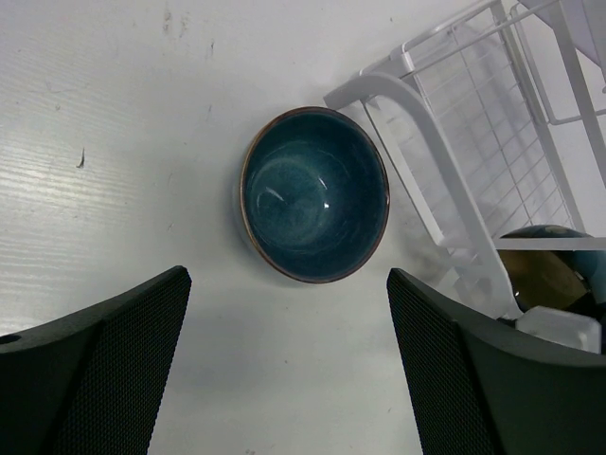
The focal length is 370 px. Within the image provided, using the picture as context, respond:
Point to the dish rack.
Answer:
[418,134]

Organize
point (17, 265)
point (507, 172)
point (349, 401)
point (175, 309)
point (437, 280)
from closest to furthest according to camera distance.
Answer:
point (175, 309), point (17, 265), point (349, 401), point (437, 280), point (507, 172)

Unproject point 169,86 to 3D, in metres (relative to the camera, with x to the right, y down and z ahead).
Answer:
(-0.108, -0.118, 0.303)

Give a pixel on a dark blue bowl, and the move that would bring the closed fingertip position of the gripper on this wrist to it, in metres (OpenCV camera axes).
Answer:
[314,191], offset (0.019, -0.055, 0.213)

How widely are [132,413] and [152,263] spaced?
0.206m

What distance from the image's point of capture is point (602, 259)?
1.047 ft

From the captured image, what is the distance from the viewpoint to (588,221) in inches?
25.98

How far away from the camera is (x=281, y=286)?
350 millimetres

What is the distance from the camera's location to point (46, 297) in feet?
0.848

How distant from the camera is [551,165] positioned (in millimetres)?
530

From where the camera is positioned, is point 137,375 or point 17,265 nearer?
point 137,375

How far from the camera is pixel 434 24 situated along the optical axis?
1.515 ft

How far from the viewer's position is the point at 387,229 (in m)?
0.418

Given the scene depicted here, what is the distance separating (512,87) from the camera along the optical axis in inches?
21.39

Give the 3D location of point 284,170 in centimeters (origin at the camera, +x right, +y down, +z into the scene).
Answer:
(-1.6, -5.6, 34.5)

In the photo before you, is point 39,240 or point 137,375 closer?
point 137,375

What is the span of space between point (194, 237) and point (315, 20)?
9.86 inches

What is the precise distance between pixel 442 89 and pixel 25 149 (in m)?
0.445

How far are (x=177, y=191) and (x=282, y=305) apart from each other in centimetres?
14.1
